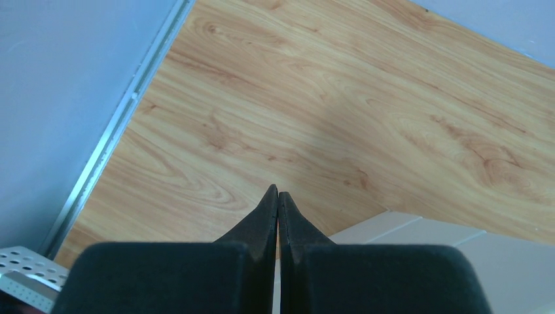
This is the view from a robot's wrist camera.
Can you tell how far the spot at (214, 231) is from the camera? 0.334 m.
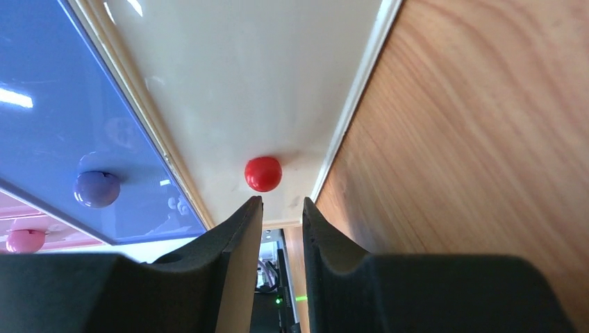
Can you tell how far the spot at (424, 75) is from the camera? 0.073 m.
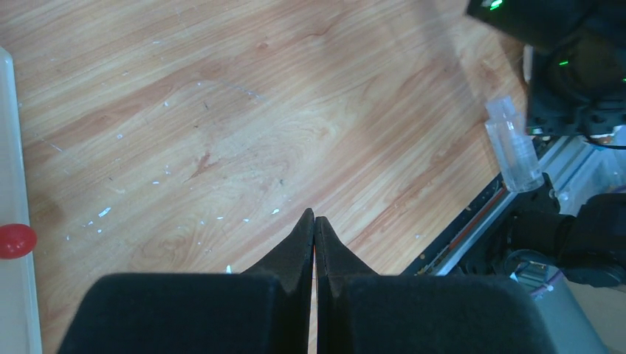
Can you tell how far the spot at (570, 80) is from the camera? 0.226 m.
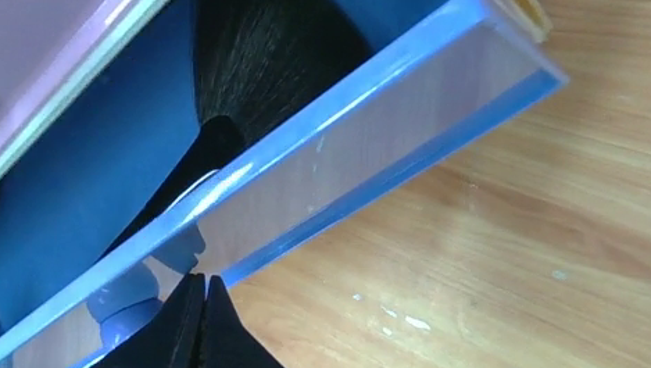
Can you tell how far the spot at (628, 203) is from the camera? 0.208 m.
